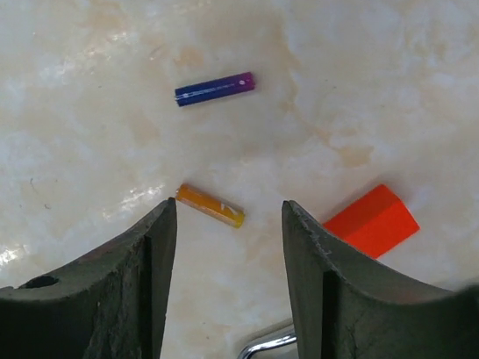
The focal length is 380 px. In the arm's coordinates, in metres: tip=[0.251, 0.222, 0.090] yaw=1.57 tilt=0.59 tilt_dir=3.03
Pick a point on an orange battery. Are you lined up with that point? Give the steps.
Orange battery: at (190, 197)
Where the gripper would land: (221, 155)
Gap right in the image ≈ -0.019 m
Gap up in the image ≈ -0.024 m
Image right, in the arm's axes = (cos(yaw), sin(yaw)) = (cos(1.57), sin(1.57)) = (0.001, 1.000)
Image up, in the arm's axes = (-sin(yaw), cos(yaw)) = (-1.000, 0.001)
Move = gap right * image right + gap up * image up = -0.019 * (0.001, 1.000) + (-0.024) * (-1.000, 0.001) = (0.024, -0.019) m
Goal = tip + move = (0.251, 0.222) + (0.024, -0.019) = (0.275, 0.203) m
Distance to move = sqrt(0.024^2 + (-0.019)^2) = 0.031 m
Lined up (within 0.02 m)? 0.031 >= 0.02, so no
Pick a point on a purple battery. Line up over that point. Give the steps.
Purple battery: at (229, 85)
Where the gripper would land: (221, 155)
Gap right in the image ≈ 0.004 m
Gap up in the image ≈ 0.041 m
Image right, in the arm's axes = (cos(yaw), sin(yaw)) = (cos(1.57), sin(1.57)) = (0.001, 1.000)
Image up, in the arm's axes = (-sin(yaw), cos(yaw)) = (-1.000, 0.001)
Move = gap right * image right + gap up * image up = 0.004 * (0.001, 1.000) + 0.041 * (-1.000, 0.001) = (-0.041, 0.004) m
Goal = tip + move = (0.251, 0.222) + (-0.041, 0.004) = (0.210, 0.226) m
Distance to move = sqrt((-0.041)^2 + 0.004^2) = 0.041 m
Lined up to begin with (within 0.02 m)? 0.041 >= 0.02, so no
